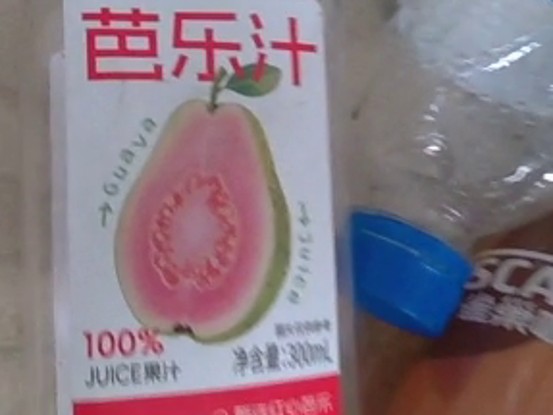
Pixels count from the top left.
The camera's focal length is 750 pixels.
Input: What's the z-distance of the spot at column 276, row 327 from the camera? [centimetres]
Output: That's 14.3 cm.
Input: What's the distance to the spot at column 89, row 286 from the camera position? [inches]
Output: It's roughly 5.2 in from the lens.
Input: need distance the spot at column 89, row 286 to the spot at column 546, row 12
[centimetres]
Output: Somewhere around 10.8 cm.
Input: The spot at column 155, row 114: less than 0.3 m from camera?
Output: yes
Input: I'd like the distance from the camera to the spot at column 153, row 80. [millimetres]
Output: It's roughly 135 mm from the lens.
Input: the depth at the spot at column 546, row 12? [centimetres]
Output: Its depth is about 15.9 cm.
